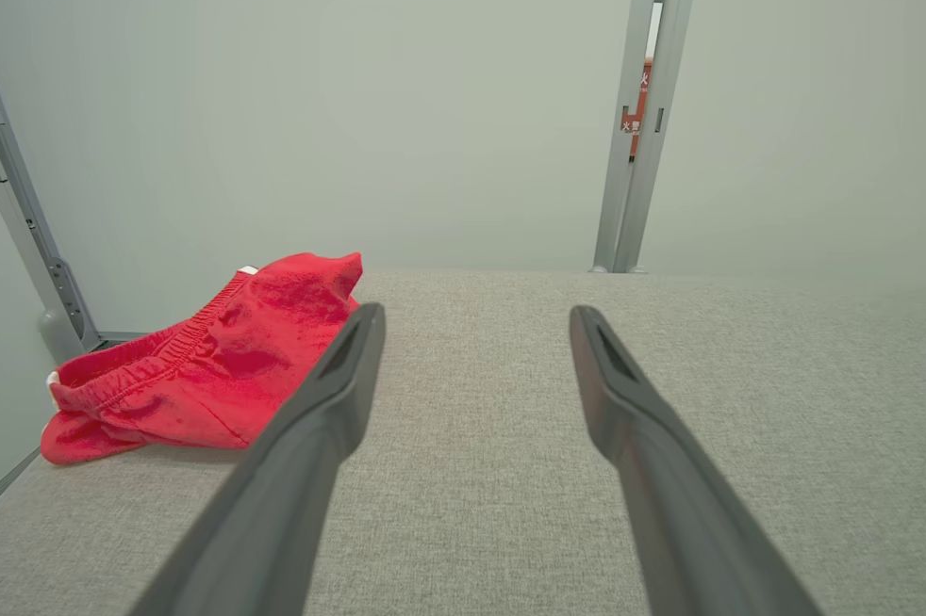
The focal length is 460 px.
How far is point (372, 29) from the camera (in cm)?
63.7
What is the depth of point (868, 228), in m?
0.743
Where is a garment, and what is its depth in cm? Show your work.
Location: (188, 388)
Endpoints: (50, 460), (353, 300)
Span in the image = sqrt((353 - 50)^2 + (460 - 300)^2) = 343 px
Real span: about 20.2 cm
Distance = focal length * real span / span in the image = 460 * 20.2 / 343 = 27.1 cm
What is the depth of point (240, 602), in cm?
5.3
